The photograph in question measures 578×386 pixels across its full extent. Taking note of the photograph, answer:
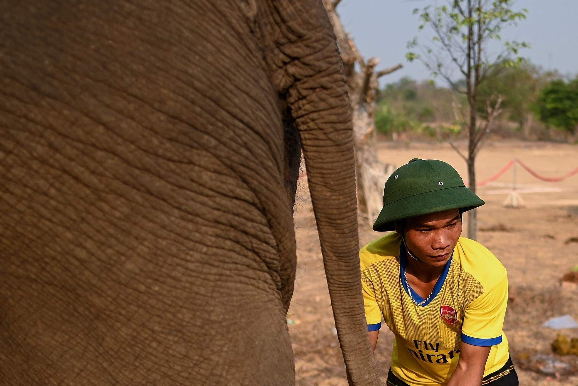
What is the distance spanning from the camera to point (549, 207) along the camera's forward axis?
1809 centimetres

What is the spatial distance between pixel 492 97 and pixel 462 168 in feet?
49.6

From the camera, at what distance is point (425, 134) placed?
40021 millimetres

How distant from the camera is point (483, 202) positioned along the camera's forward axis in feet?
8.03

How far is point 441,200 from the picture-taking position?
8.78 ft

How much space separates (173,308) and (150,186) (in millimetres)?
255

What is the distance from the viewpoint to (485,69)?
11.0 meters

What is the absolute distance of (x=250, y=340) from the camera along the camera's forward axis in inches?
70.7

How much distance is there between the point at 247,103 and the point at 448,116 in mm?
51166

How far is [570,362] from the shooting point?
6291 mm

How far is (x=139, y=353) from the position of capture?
1711mm

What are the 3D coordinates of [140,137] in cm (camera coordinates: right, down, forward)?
(-29, -11, 167)

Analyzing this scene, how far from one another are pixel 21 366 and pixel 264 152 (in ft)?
2.24

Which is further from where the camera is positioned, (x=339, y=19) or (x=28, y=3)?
(x=339, y=19)

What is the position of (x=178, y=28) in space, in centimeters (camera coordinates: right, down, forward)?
(-22, -33, 170)

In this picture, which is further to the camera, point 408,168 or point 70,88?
point 408,168

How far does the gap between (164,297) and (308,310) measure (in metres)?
6.47

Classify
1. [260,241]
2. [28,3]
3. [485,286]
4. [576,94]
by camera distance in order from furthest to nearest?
[576,94] > [485,286] > [260,241] > [28,3]

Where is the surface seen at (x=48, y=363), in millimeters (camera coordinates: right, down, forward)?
(-486, 350, 1708)

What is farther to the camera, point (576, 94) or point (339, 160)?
point (576, 94)

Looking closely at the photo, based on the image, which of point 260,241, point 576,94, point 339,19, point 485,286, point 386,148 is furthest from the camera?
point 576,94

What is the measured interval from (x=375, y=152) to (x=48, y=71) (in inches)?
462

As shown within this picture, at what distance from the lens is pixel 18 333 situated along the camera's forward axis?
1.70 meters
